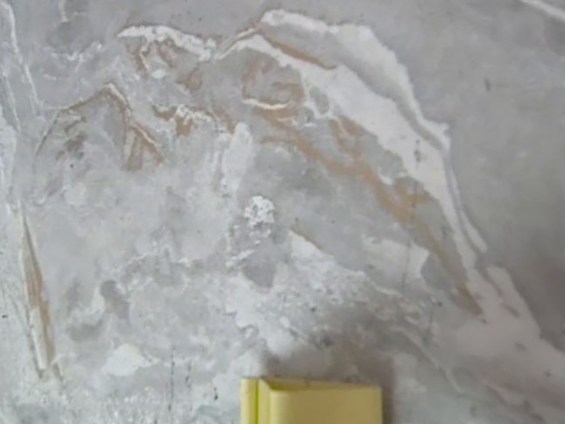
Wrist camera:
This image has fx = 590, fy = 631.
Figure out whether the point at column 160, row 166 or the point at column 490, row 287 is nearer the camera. the point at column 490, row 287
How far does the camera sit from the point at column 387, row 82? about 12.5 cm
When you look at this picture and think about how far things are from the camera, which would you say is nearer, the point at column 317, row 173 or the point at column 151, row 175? the point at column 317, row 173
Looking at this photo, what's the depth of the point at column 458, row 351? about 11.6 cm
